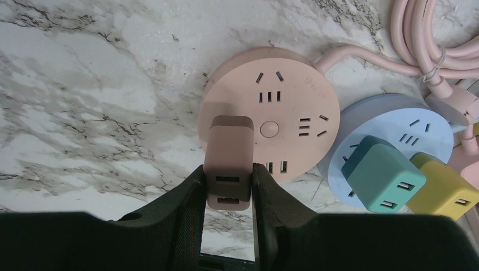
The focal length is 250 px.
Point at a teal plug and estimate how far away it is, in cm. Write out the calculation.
Pixel: (384, 179)
Edge pixels: (358, 197), (401, 153)
Span in pixels = √((401 - 358)² + (197 - 153)²) = 62 px
Physical span ≈ 4.3 cm
Distance = focal length × physical span / span in pixels = 250 × 4.3 / 62 = 17.3 cm
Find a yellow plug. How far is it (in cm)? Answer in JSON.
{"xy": [446, 197], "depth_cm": 17.2}
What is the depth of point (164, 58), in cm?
18.1
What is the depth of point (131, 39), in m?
0.173
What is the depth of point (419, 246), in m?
0.032
